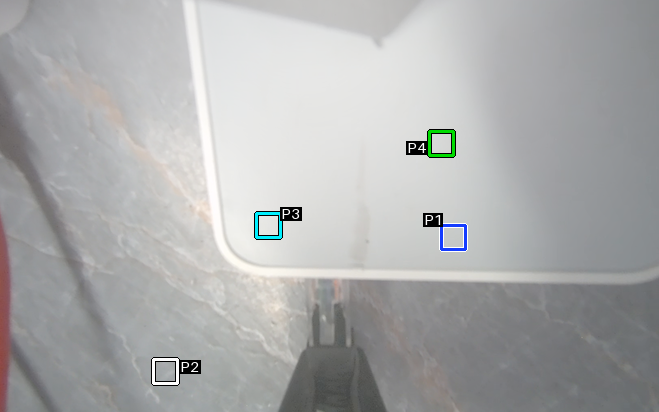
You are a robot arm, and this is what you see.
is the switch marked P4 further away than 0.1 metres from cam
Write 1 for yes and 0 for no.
0
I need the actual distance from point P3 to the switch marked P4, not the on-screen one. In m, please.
0.050 metres
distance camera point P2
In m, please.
0.106 metres
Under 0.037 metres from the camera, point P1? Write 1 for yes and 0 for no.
0
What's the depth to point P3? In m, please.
0.076 metres
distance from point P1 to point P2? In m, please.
0.116 metres
